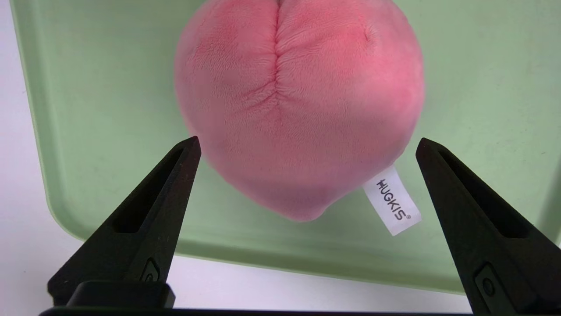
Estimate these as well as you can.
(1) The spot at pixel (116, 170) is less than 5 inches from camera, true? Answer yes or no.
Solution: no
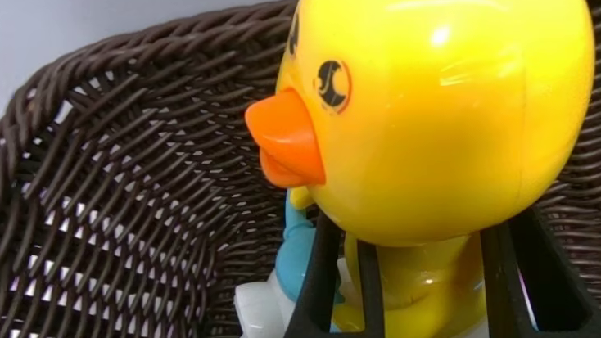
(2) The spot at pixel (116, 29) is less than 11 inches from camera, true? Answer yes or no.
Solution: yes
